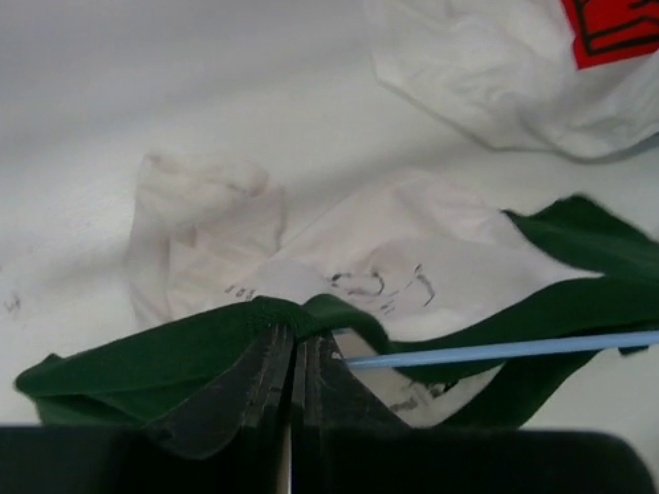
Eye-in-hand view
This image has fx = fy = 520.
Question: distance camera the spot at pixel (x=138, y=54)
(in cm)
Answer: 50.7 cm

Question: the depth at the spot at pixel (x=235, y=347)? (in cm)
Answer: 16.5 cm

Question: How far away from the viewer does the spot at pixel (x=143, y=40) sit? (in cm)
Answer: 51.0 cm

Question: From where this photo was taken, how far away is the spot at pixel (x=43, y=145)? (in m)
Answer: 0.482 m

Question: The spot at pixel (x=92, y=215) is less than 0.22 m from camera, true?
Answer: No

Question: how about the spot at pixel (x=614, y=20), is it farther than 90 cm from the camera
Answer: No

